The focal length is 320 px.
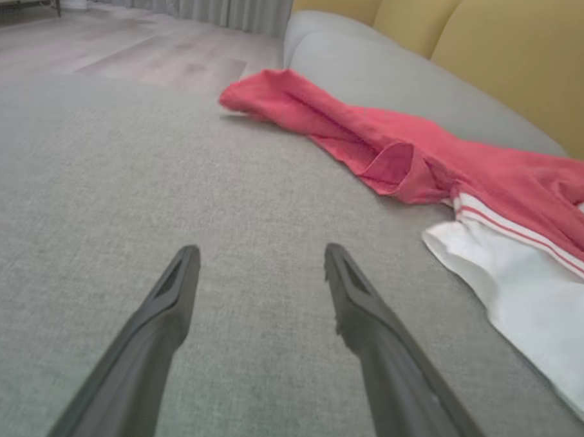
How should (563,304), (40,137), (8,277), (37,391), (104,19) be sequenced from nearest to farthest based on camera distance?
(37,391), (8,277), (563,304), (40,137), (104,19)

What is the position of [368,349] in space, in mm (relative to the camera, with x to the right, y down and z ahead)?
(19, 32, 77)

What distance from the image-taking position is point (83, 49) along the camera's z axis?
5.449 ft

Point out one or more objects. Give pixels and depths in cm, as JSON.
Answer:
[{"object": "garment", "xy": [429, 164], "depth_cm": 25.2}]

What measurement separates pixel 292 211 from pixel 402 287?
0.271ft

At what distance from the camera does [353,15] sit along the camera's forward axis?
244.2 centimetres

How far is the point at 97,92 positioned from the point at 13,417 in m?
0.33

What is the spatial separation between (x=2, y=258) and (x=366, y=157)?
10.40 inches

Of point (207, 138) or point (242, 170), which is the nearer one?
point (242, 170)

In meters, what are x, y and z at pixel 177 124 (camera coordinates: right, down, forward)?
(-0.106, -0.087, 0.287)

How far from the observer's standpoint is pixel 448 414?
0.06 metres

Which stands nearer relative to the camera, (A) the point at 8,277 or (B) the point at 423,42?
(A) the point at 8,277

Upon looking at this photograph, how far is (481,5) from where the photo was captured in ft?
4.05

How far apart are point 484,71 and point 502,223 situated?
114.0 cm

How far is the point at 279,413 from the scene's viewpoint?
4.84 inches

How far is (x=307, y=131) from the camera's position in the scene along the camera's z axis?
1.039ft

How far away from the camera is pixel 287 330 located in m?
0.15

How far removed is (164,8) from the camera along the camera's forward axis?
308.6 cm
